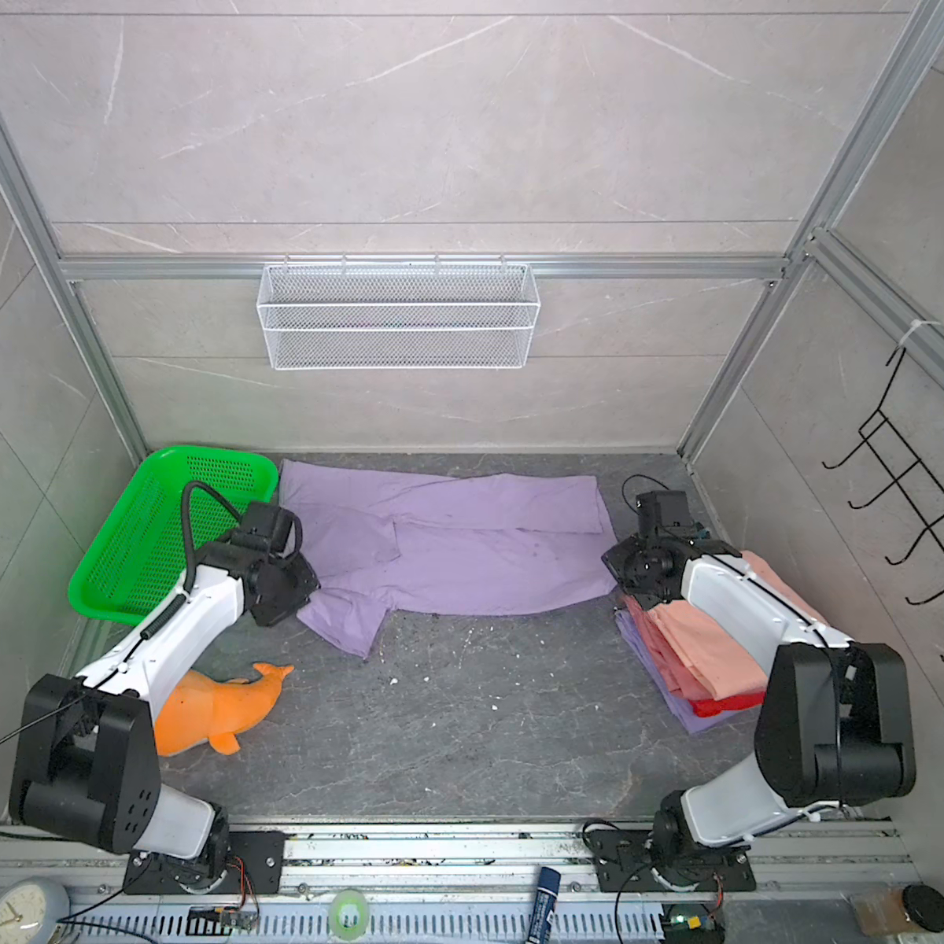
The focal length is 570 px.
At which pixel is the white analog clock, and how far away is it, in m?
(38, 911), 0.681 m
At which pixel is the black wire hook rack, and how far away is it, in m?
(886, 438), 0.759 m
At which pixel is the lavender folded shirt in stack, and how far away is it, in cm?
(698, 728), 85.8 cm
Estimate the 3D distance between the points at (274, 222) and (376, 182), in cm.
16.9
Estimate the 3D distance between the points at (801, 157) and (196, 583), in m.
1.006
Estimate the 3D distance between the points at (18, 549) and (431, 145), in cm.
84.7
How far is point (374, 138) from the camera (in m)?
0.801
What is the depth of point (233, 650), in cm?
94.4
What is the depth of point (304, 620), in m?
0.899
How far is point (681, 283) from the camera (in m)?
0.975
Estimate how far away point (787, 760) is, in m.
0.468
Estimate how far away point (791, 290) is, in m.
0.954
